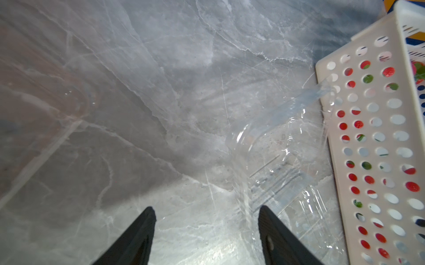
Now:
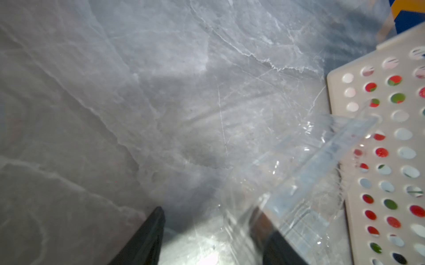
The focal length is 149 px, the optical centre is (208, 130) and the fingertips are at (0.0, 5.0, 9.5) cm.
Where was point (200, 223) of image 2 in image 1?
[210, 174]
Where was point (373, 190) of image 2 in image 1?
[353, 156]
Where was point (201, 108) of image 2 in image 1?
[209, 91]
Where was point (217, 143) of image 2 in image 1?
[221, 117]
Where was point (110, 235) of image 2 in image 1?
[150, 175]
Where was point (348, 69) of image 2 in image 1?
[331, 58]
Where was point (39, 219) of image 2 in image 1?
[107, 161]
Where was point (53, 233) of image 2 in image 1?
[115, 170]
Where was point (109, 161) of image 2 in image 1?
[147, 127]
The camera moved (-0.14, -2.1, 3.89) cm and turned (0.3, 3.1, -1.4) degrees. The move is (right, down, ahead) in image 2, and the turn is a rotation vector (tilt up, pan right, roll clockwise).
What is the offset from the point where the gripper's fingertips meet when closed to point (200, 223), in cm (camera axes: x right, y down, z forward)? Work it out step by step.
Same point in image 1: (210, 174)
Lens distortion: small
Without the rotation = (210, 174) rotated by (-0.3, -3.1, 1.4) degrees = (201, 175)
Disparity in y = 175 − 223 = -48 px
Pixels from centre = 175 − 130 = 45 px
Depth = (focal length × move down − pixels from centre × move ahead) / disparity = (149 × (-2.1) − 45 × 3.89) / (-48) = (-312.9 − 175.05) / (-48) = -487.95 / (-48) = 10.2 cm
Right of the camera ≈ -0.6 cm
Down from the camera ≈ 6.0 cm
Offset = (right, down, depth) − fingertips = (-0.6, 6.0, 10.2) − (0.0, 5.0, 9.5) = (-0.6, 1.0, 0.7) cm
Would closing now pinch that exact spot? maybe
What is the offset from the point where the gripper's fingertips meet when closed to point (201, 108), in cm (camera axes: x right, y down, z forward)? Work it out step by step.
Same point in image 1: (209, 91)
Lens distortion: small, but non-square pixels can throw off triangulation
Depth ≈ 11.4 cm
Right of the camera ≈ -0.6 cm
Down from the camera ≈ -1.5 cm
Offset = (right, down, depth) − fingertips = (-0.6, -1.5, 11.4) − (0.0, 5.0, 9.5) = (-0.6, -6.5, 1.9) cm
Would closing now pinch that exact spot? no
